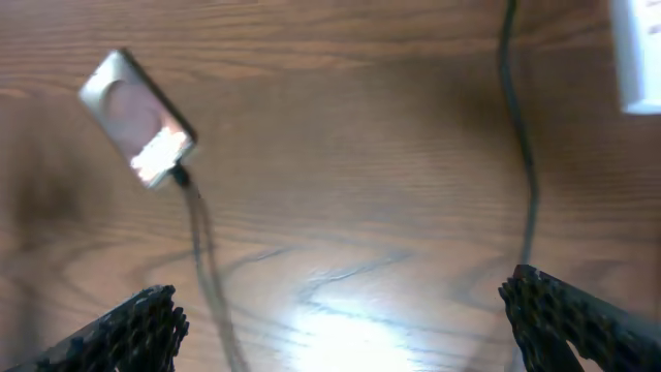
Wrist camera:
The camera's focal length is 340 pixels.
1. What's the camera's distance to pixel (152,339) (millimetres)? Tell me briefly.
Maybe 85 millimeters.
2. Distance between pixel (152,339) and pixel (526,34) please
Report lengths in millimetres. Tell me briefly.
Somewhere around 349 millimeters.
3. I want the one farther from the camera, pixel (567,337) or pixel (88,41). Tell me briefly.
Pixel (88,41).
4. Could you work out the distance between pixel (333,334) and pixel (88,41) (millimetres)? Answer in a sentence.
They're about 453 millimeters apart.
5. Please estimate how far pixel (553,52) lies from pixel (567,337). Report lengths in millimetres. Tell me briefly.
~297 millimeters
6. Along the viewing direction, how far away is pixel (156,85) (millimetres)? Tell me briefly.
384 millimeters from the camera.
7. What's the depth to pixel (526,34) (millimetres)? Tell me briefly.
Approximately 294 millimeters.
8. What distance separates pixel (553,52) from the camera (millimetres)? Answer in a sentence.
The camera is 287 millimeters from pixel (553,52).
